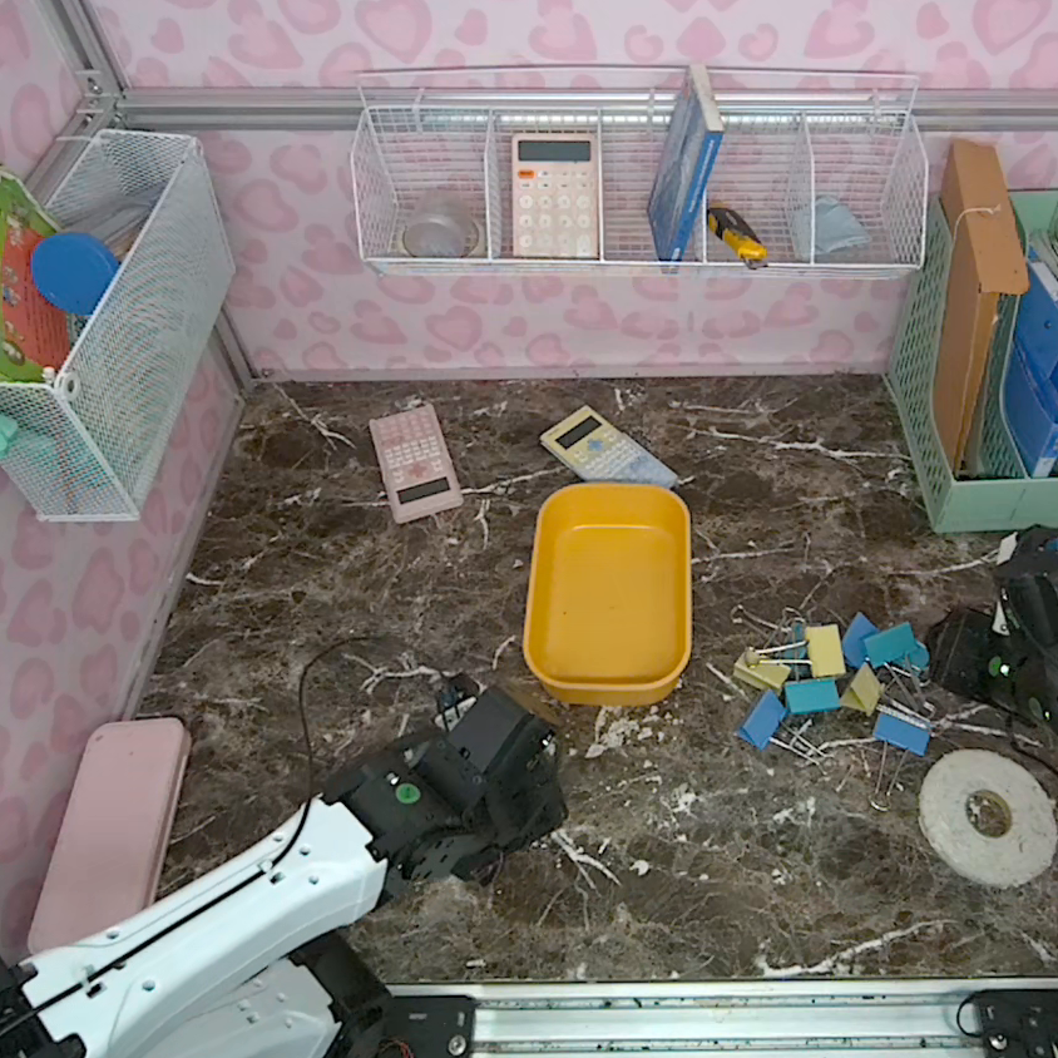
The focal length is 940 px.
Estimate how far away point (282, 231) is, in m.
1.105
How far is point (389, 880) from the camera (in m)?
0.568
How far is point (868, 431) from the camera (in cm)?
117.2
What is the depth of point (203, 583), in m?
1.038
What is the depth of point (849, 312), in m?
1.209
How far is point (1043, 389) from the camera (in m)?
0.991
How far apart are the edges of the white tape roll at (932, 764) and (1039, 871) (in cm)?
12.0
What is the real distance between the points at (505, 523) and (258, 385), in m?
0.418
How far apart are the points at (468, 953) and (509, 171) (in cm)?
73.4
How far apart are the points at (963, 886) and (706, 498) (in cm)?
47.8
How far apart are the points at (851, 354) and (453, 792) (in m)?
0.830
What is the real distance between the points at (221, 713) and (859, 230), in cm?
83.5
